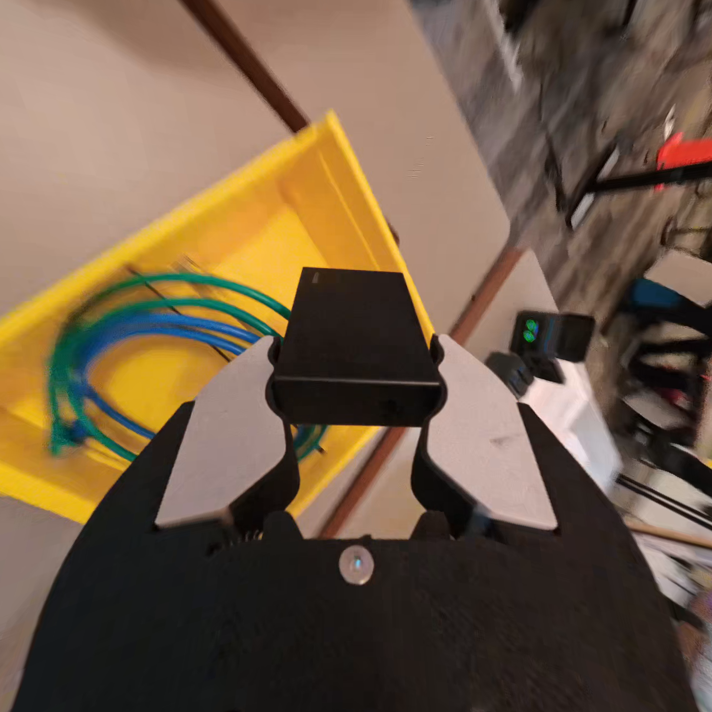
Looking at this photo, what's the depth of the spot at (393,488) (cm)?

Looks like 44.8 cm.

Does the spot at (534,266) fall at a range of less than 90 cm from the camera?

Yes.

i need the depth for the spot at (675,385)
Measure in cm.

The depth is 278.8 cm.

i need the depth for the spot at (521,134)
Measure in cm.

138.0 cm, roughly.

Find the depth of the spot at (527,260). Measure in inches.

It's about 18.1 in away.

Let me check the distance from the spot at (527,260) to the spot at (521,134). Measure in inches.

I'd say 53.7 in.

